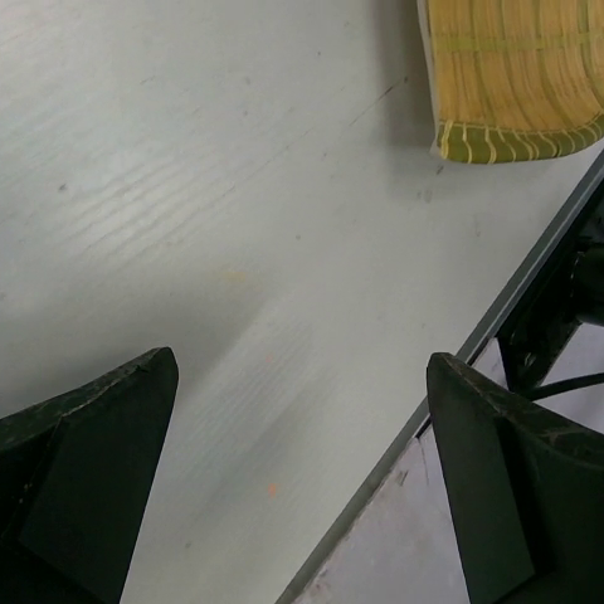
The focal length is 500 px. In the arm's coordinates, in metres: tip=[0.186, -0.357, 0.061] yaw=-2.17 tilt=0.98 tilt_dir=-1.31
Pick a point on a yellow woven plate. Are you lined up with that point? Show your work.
Yellow woven plate: at (534, 74)
Spot straight below the gripper: (224, 336)
Error right in the picture: about 0.192 m
Error up in the picture: about 0.116 m
Picture right, in the arm's axes = (cos(yaw), sin(yaw)) = (cos(-2.17), sin(-2.17)) = (-0.564, -0.826)
Picture up, in the arm's axes = (-sin(yaw), cos(yaw)) = (0.826, -0.564)
Move = error right * picture right + error up * picture up = 0.192 * (-0.564, -0.826) + 0.116 * (0.826, -0.564) = (-0.012, -0.224) m
Goal = tip + move = (0.186, -0.357) + (-0.012, -0.224) = (0.174, -0.581) m
Length of the move = sqrt((-0.012)^2 + (-0.224)^2) = 0.224 m
Lined up (within 0.02 m)? 0.224 >= 0.02, so no
